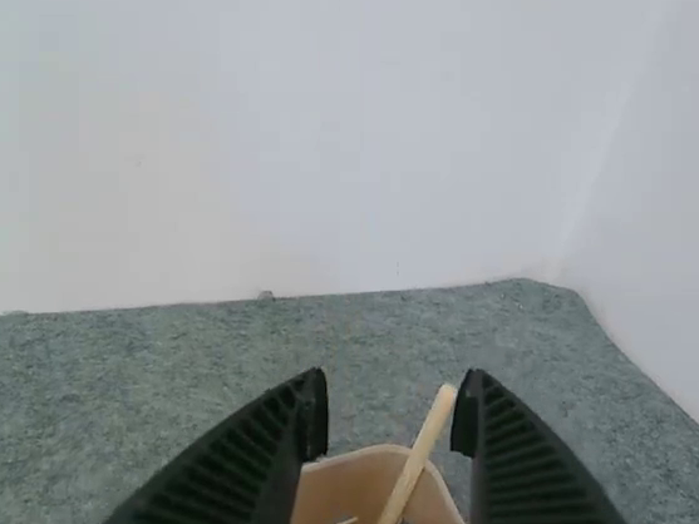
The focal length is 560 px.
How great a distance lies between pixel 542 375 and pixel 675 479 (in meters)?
0.115

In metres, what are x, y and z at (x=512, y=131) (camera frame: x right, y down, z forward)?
(0.141, -0.113, 0.486)

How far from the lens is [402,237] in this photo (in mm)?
516

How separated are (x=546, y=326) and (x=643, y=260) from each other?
10.3cm

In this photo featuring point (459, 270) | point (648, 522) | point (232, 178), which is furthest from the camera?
point (459, 270)

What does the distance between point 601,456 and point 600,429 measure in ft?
0.086

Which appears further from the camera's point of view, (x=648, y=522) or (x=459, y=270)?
(x=459, y=270)

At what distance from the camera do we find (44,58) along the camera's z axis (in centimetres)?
35.3

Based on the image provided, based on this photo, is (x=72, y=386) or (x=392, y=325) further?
(x=392, y=325)

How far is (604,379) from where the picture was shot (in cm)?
46.2

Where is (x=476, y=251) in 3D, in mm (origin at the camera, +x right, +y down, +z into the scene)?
(126, -11, 556)

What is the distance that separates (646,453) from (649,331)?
136 mm

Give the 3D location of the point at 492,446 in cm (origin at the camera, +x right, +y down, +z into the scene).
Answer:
(2.5, 3.2, 9.6)

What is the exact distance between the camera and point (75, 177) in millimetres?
399

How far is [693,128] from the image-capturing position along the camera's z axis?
44.2 cm

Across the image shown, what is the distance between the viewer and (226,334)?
1.439ft

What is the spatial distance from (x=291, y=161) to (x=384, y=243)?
123 mm

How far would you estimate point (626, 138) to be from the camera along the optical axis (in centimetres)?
49.8

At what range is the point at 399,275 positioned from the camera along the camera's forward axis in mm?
538

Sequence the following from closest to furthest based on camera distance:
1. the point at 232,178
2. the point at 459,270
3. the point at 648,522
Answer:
the point at 648,522 → the point at 232,178 → the point at 459,270

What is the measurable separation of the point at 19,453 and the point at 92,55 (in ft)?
0.791

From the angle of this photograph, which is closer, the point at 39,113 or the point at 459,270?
the point at 39,113

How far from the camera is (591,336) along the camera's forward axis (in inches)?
20.13
